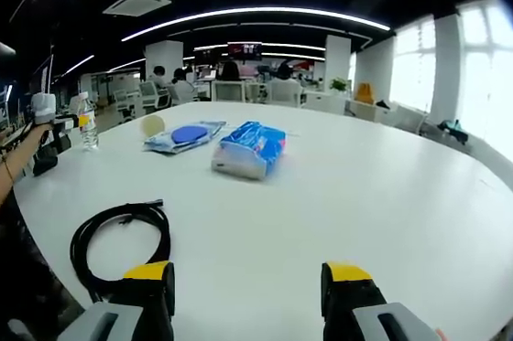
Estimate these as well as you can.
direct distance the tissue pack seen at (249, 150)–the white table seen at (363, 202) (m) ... 0.202
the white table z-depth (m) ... 0.257
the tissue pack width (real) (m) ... 0.108
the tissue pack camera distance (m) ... 0.304
